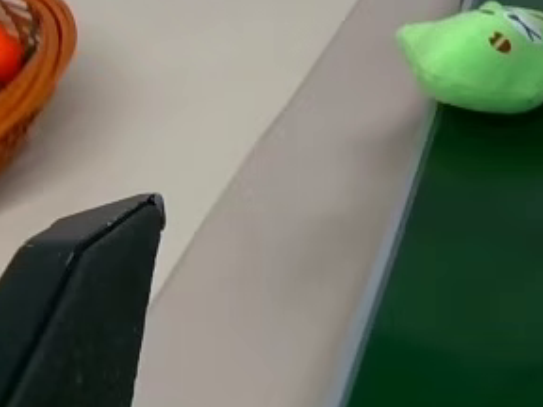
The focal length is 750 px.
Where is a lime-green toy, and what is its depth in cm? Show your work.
Position in the image: (496, 59)
Endpoints: (482, 4), (515, 114)
Size in pixels = sqrt((515 - 482)^2 + (114 - 4)^2) = 115 px
Physical size ≈ 6.2 cm
Depth = focal length * physical size / size in pixels = 750 * 6.2 / 115 = 40.4 cm
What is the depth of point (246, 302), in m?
0.379
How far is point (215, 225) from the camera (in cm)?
42.3
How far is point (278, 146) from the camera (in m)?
0.483
